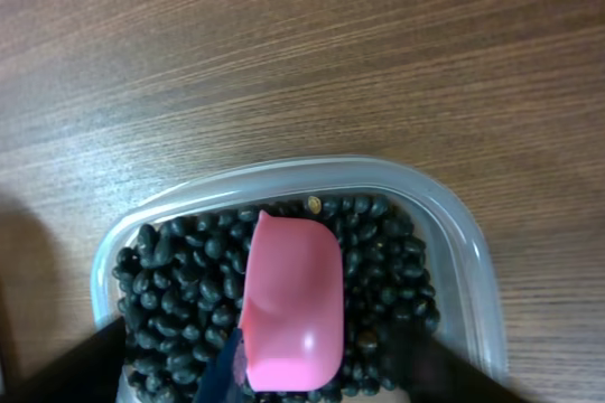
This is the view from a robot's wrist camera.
> How far must the end effector move forward until its tips are level with the bowl @ (292, 178)? Spell it out.
five centimetres
> How far in front of the end effector tip, along its axis, is the pink scoop? Spell it out.
three centimetres
> Which side of the fingers is the pink scoop on, and how far over? Spell it out.
one centimetre to the right
> am I lined up on the bowl @ (292, 178) to within 4 centimetres
(yes/no)
yes
